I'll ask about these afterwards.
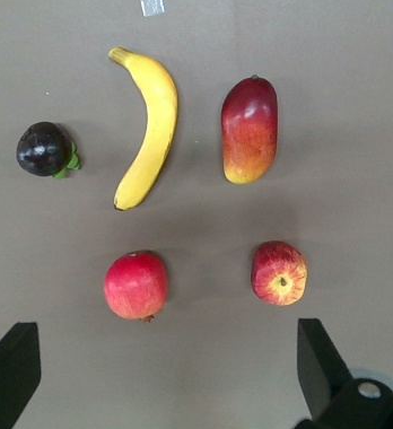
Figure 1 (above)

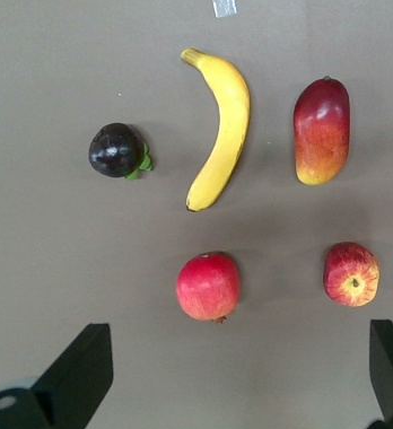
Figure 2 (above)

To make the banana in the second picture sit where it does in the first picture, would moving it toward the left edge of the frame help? Yes.
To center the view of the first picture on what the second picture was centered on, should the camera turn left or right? Left.
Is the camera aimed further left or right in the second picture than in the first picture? Left.
